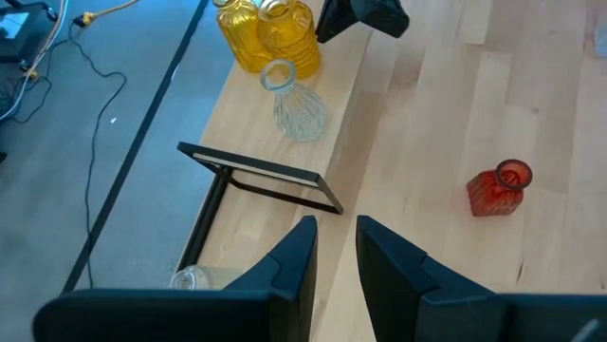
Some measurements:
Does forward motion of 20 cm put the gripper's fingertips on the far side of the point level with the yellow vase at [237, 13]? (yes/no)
no
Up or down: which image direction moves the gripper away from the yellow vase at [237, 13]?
down
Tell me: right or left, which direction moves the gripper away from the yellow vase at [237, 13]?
right
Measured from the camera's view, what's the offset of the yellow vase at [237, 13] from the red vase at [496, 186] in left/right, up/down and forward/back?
left by 32.2 cm, up by 21.3 cm, back by 0.4 cm
